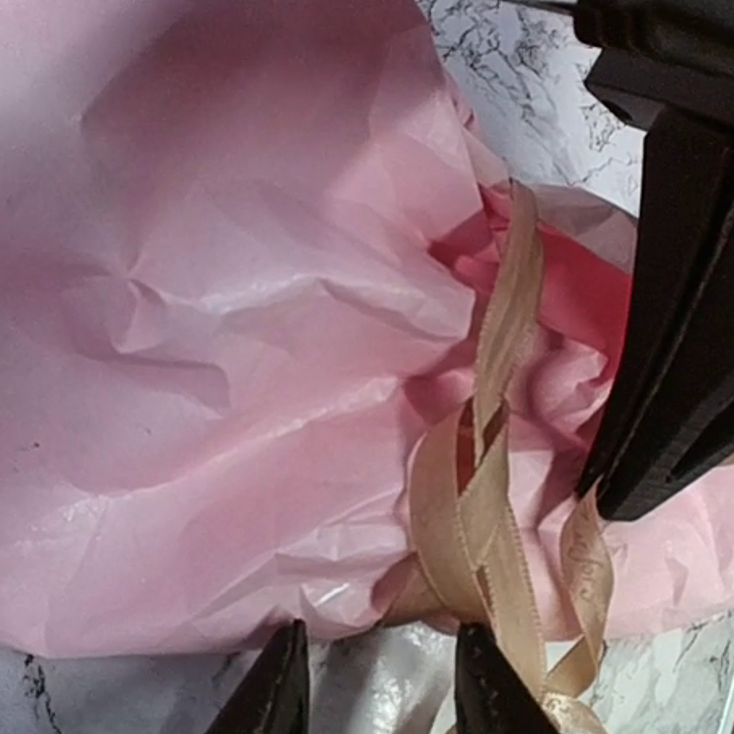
Query: Which half of the frame is the worse place to drop a tool that must not touch the part of the pink paper seen at (174,222), left or right?
Result: Left
Query: Trimming one side off the image so that the part of the pink paper seen at (174,222) is cut out, which side goes, the left or right?
Result: Left
